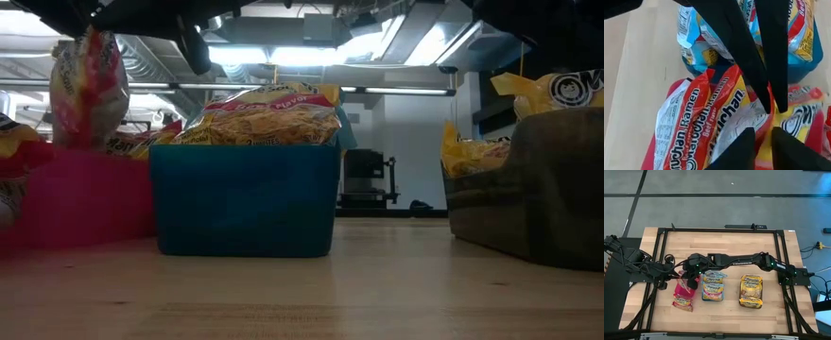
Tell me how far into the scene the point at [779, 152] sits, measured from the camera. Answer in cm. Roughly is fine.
8
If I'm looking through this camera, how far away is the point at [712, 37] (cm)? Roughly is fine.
24
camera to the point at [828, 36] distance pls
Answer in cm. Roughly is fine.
37
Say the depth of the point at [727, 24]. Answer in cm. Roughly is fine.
9
